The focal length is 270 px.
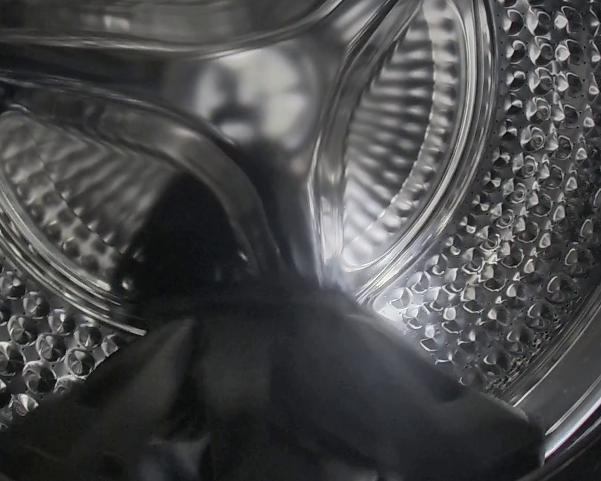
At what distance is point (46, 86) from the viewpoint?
0.378 feet

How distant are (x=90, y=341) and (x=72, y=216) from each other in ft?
0.354

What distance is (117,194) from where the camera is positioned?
0.579ft

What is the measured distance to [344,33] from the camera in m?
0.146

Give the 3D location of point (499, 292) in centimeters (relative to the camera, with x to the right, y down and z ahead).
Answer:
(19.1, 5.8, 24.0)

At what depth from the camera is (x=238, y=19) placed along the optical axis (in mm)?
126

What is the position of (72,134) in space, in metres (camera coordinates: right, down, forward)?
(-0.163, -0.070, 0.145)

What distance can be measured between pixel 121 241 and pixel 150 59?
0.156 meters

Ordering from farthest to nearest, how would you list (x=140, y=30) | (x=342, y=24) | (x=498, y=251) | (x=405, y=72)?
(x=498, y=251)
(x=405, y=72)
(x=342, y=24)
(x=140, y=30)

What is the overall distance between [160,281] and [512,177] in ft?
1.183

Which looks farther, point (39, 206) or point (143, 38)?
point (39, 206)

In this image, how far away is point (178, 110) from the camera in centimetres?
14.3

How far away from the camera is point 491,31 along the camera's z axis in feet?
0.633

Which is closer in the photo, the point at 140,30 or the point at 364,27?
the point at 140,30

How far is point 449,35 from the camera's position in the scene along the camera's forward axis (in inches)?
7.65

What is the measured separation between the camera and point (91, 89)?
12.5 cm

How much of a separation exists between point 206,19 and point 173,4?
0.024 meters
